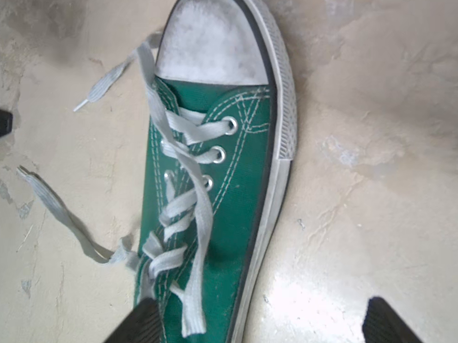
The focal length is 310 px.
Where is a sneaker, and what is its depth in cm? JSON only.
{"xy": [219, 75], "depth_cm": 16.4}
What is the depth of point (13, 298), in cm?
31.5
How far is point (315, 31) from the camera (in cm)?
18.3
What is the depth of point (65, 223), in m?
0.28
